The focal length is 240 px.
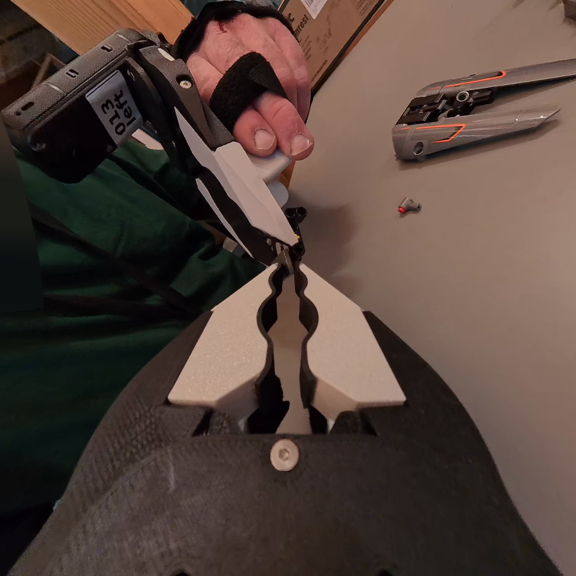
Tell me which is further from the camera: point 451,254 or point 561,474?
point 451,254

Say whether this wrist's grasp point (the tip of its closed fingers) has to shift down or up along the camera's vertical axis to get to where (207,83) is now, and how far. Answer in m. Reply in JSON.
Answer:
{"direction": "up", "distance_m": 0.108}

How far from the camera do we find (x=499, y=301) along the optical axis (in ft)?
0.374

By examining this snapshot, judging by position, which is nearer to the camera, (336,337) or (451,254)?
(336,337)

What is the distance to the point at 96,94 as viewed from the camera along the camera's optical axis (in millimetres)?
153

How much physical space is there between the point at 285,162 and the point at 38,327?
0.846ft

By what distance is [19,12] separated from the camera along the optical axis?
2.392m

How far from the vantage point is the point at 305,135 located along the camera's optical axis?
14.4cm

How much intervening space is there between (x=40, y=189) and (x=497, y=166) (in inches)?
15.30

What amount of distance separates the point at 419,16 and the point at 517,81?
29.8 centimetres

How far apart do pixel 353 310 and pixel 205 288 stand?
0.258m

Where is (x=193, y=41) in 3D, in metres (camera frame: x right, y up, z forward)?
(-0.060, 0.155, 0.152)

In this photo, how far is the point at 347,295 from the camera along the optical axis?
7.56 inches

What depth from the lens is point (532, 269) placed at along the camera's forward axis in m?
0.110

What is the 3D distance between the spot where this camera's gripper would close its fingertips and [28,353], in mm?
240

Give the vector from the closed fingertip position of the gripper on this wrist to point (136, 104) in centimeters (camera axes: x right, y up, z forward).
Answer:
(-11.2, 12.1, 2.6)

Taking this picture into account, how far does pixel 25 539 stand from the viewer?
0.196 meters

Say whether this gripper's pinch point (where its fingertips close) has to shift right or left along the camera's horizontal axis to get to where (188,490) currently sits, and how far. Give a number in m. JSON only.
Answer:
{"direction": "left", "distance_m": 0.019}

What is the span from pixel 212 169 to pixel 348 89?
1.350 ft

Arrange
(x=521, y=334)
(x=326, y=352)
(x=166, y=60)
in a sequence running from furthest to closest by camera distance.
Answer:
(x=166, y=60) → (x=521, y=334) → (x=326, y=352)

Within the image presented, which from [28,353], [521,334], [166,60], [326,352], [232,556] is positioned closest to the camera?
[232,556]

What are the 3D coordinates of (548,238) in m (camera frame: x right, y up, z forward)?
(0.119, 0.022, 0.111)

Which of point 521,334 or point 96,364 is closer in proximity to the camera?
point 521,334

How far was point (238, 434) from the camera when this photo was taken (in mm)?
56

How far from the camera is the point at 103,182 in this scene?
0.929 feet

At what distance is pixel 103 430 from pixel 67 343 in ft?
0.763

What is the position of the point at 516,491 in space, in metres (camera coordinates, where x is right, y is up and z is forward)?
(0.080, -0.071, 0.085)
